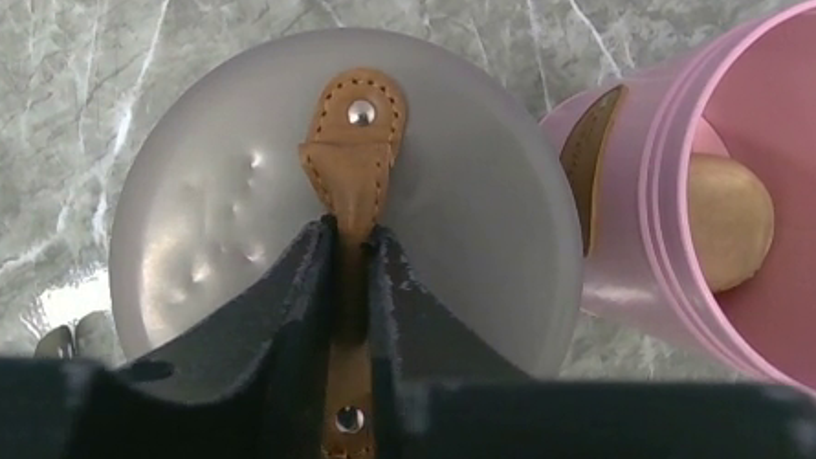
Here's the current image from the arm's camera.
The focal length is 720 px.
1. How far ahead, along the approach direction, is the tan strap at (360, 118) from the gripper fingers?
0.023m
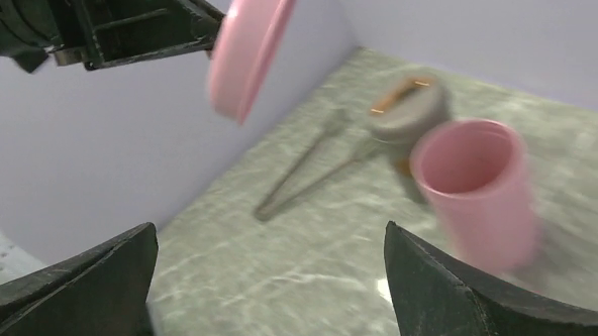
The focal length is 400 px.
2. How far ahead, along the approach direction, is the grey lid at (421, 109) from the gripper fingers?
0.294m
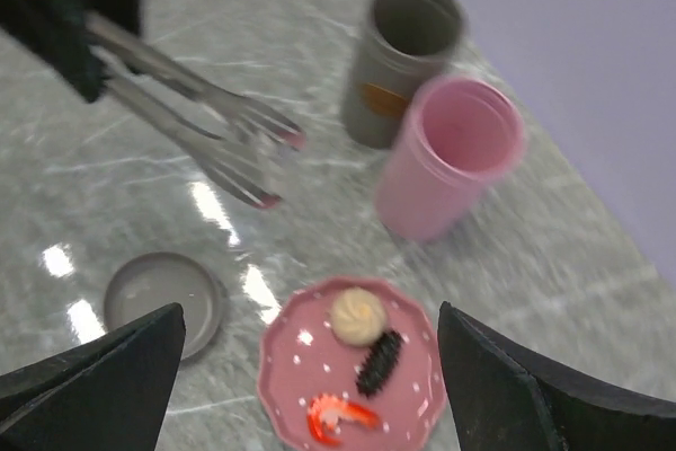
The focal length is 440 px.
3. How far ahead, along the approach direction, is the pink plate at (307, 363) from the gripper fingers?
0.129m
